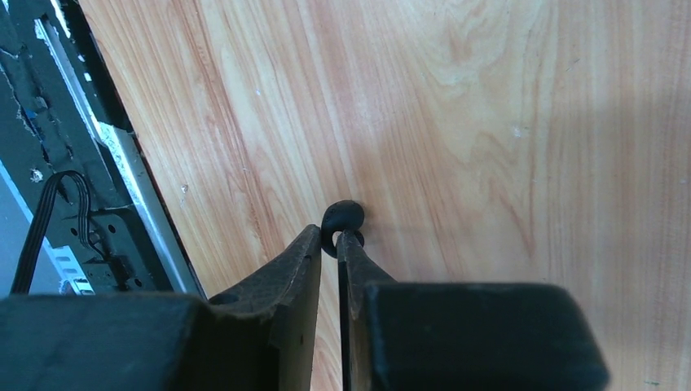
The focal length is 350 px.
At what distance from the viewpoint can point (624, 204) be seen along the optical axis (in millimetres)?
121

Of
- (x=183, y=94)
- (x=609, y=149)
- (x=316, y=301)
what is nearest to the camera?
(x=609, y=149)

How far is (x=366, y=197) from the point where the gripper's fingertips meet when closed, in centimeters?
2.4

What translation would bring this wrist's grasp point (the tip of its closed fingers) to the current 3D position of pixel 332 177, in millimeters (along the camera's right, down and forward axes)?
(2, -25, 8)

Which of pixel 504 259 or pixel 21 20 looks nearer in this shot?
pixel 504 259

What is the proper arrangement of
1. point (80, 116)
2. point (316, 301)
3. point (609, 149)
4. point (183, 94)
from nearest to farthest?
point (609, 149) < point (316, 301) < point (183, 94) < point (80, 116)

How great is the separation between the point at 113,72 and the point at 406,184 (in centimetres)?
16.0

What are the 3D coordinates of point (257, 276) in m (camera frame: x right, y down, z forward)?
(-0.022, 0.022, 0.093)

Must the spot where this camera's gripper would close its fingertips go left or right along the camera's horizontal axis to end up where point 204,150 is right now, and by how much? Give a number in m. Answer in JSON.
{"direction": "left", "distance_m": 0.064}

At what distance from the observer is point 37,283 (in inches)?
11.65

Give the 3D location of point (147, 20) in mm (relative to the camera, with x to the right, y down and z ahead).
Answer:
(-91, -80, 161)

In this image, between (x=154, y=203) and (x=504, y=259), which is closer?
(x=504, y=259)

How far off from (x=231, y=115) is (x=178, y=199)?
0.222 ft

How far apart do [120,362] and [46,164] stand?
259mm

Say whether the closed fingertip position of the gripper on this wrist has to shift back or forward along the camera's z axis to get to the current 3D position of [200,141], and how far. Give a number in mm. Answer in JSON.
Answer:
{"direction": "forward", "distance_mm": 28}

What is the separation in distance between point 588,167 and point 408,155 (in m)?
0.06

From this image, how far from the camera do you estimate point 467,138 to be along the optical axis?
0.13 m

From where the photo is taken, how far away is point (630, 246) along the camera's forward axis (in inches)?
4.94

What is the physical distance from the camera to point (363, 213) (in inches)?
6.14

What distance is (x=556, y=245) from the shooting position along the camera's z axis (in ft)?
0.44

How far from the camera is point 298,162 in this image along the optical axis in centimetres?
16.1

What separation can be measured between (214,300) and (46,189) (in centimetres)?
21.1

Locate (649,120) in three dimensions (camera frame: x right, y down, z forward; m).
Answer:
(0.097, -0.023, 0.110)

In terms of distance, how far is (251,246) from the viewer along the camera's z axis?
0.19 metres

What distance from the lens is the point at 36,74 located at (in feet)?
0.67

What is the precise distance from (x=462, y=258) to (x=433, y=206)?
27mm

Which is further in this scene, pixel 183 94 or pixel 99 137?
pixel 99 137
